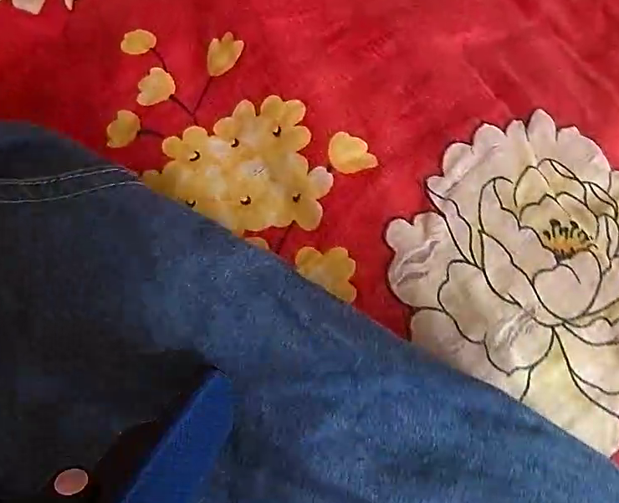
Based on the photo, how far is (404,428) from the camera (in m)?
0.115

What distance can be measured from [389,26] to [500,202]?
86 mm

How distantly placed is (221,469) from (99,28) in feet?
0.638

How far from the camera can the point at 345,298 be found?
0.488 ft

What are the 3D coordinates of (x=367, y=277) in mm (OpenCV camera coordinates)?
(17, 8, 149)

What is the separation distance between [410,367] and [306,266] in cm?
4.7

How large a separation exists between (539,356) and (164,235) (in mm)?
107

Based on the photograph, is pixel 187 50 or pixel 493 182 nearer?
pixel 493 182

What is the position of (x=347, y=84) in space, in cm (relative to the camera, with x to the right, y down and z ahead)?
(1.2, -5.8, 17.4)

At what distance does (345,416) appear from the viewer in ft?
0.379

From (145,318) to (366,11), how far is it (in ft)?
0.481

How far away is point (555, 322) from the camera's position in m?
0.135

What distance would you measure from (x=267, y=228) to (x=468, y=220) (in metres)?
0.062

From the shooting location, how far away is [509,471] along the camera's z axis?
111 millimetres

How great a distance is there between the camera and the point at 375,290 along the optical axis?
14.7 centimetres

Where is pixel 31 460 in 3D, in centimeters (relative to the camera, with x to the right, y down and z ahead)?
(-7.0, 4.9, 10.4)

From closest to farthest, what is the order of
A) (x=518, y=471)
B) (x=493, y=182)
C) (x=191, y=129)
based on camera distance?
(x=518, y=471) < (x=493, y=182) < (x=191, y=129)

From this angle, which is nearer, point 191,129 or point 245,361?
point 245,361

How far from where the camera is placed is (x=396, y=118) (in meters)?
0.167

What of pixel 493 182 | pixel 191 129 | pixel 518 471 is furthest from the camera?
pixel 191 129

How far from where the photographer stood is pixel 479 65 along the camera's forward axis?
0.176 meters

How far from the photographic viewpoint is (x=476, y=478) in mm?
110
